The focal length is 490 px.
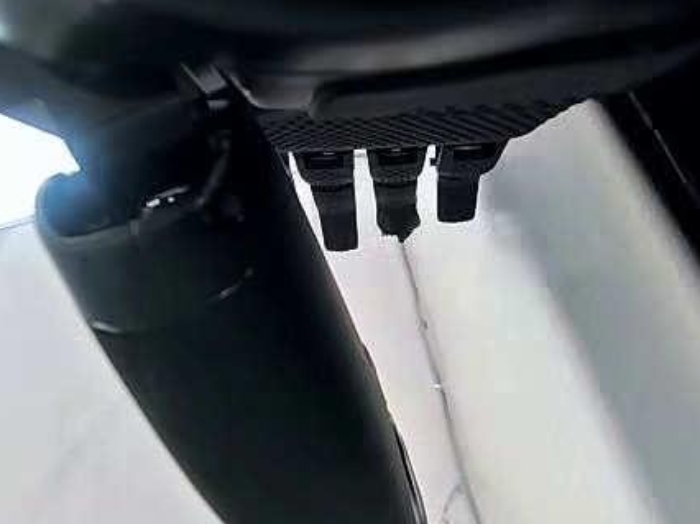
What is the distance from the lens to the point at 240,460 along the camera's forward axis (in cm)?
7.2

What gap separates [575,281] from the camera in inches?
8.49

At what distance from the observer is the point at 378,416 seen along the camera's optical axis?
0.083 m

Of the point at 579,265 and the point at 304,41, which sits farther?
the point at 579,265

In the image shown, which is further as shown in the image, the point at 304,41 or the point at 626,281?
the point at 626,281

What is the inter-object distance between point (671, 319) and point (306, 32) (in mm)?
157

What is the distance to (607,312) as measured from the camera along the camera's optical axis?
191 millimetres

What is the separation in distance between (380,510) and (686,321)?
0.126m

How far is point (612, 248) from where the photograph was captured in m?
0.178

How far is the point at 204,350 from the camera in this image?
0.206 ft

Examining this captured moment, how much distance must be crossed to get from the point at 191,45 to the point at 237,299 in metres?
0.029

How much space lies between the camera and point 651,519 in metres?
0.189

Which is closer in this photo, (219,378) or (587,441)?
(219,378)

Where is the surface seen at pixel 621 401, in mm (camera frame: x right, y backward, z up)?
(105, -195, -54)

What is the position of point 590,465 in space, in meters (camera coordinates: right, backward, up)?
(0.121, -0.252, -0.103)

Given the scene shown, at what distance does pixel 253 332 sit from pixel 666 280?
15.4cm

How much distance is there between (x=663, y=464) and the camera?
0.170 meters

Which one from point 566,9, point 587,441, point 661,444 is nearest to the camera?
point 566,9

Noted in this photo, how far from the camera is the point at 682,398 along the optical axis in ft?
0.488

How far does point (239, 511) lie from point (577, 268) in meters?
0.178

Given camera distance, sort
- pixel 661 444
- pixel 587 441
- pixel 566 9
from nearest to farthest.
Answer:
pixel 566 9
pixel 661 444
pixel 587 441

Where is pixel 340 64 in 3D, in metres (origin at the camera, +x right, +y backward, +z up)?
(-0.001, -0.055, 0.022)

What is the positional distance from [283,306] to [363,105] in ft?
0.089
